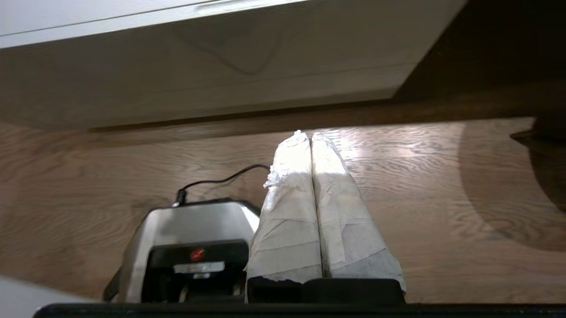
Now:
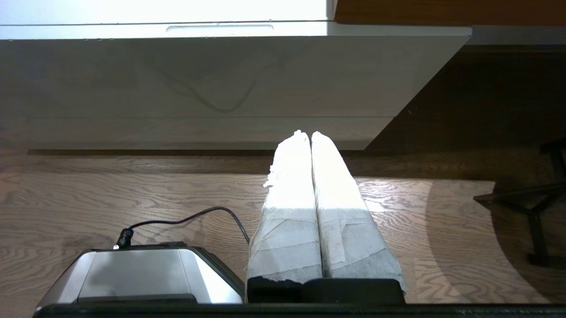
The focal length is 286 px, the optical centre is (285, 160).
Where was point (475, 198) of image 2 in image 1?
[511, 135]
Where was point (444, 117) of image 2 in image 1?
[478, 54]
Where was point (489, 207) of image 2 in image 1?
[527, 144]
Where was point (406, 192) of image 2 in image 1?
[437, 136]
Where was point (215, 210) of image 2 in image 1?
[254, 168]
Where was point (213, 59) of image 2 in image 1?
[239, 31]
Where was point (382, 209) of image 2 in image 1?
[413, 154]
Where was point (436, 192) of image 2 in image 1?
[469, 133]
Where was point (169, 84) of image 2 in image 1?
[202, 58]
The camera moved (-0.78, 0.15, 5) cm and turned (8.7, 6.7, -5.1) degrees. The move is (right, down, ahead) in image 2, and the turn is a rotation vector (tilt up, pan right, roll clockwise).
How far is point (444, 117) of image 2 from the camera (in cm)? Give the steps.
In image 1: (478, 54)
Lens distortion: small
Without the rotation = (478, 54) rotated by (-8.7, -6.7, 5.1) degrees = (433, 120)
Disparity in x = 433 − 444 = -11 px
Pixels from centre = 433 − 285 = 148 px
Depth = (focal length × move right − pixels from centre × move ahead) ÷ disparity = (286 × (-0.78) − 148 × 5) ÷ (-11) = (-223.08 − 740) ÷ (-11) = -963.08 ÷ (-11) = 87.6 cm
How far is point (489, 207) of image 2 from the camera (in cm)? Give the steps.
In image 1: (527, 144)
Lens distortion: small
Without the rotation = (527, 144) rotated by (-8.7, -6.7, 5.1) degrees = (475, 206)
Disparity in x = 475 − 489 = -14 px
Pixels from centre = 475 − 285 = 190 px
Depth = (focal length × move right − pixels from centre × move ahead) ÷ disparity = (286 × (-0.78) − 190 × 5) ÷ (-14) = (-223.08 − 950) ÷ (-14) = -1173.08 ÷ (-14) = 83.8 cm
